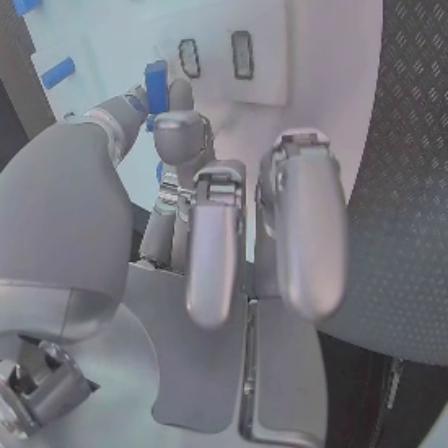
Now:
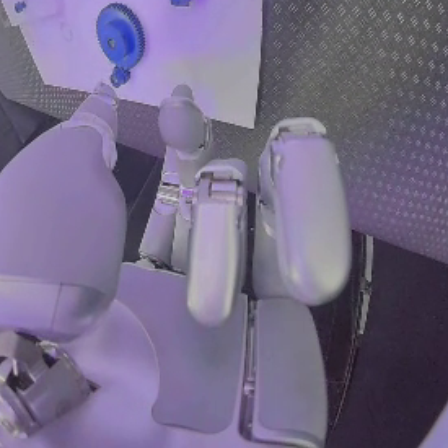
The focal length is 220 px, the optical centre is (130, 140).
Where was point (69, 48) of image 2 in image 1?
[122, 168]
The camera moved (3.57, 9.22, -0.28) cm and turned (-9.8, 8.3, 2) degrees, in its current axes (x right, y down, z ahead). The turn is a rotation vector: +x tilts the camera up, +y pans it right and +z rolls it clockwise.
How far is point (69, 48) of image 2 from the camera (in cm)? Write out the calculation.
Match in image 1: (122, 168)
Lens distortion: too large to triangulate
Depth ≈ 31.5 cm
